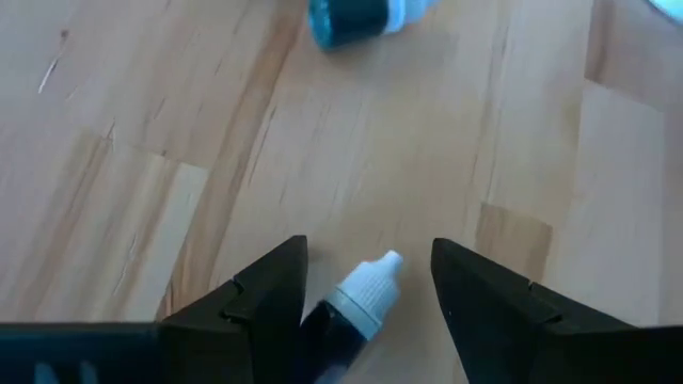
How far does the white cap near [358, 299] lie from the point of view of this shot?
0.102 m

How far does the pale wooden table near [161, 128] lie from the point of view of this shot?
0.108 m

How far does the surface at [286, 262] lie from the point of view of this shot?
0.083 m

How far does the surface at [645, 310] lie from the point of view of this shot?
0.137 m

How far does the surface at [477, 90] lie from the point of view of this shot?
0.138 m

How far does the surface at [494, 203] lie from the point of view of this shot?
0.130 m

